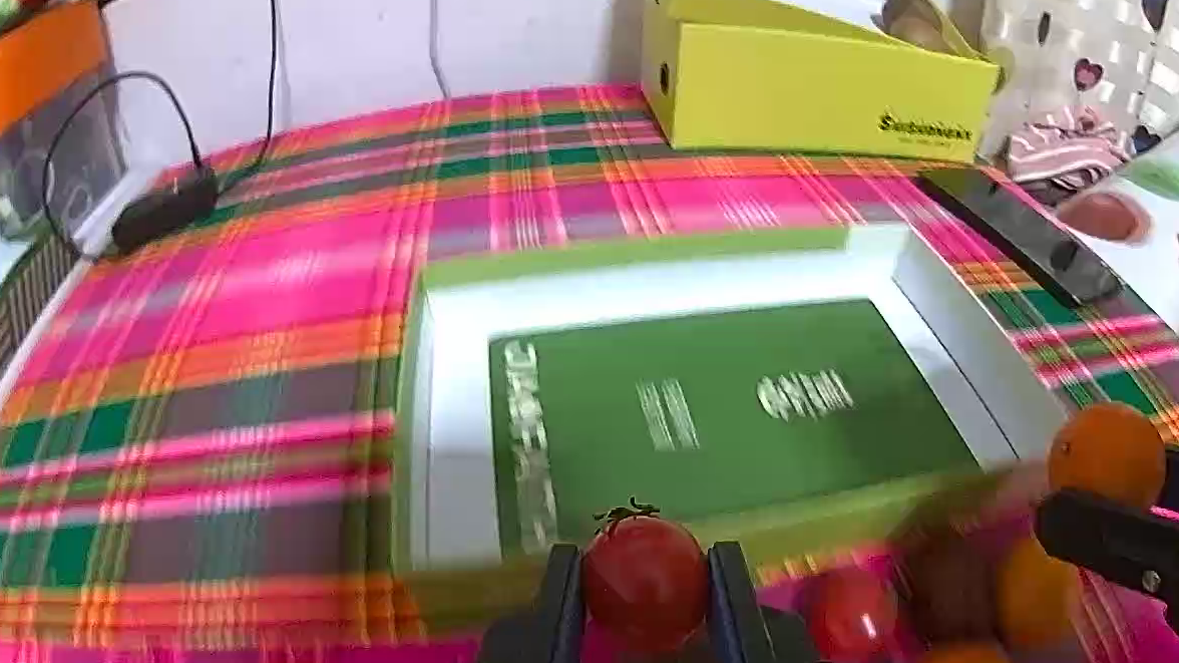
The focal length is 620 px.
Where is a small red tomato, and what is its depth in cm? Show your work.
Position in the image: (646, 578)
Edge pixels: (611, 630), (680, 526)
Apparent span = √((680 − 611)² + (630 − 526)²) = 125 px
Real span ≈ 2.4 cm
Distance from the camera = focal length × real span / apparent span = 620 × 2.4 / 125 = 11.9 cm
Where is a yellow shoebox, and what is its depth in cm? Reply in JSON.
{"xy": [769, 48], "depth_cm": 37.1}
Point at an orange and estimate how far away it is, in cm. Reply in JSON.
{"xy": [1036, 587], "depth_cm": 16.4}
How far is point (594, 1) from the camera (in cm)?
51.1
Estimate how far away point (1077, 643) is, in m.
0.174
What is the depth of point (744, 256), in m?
0.285
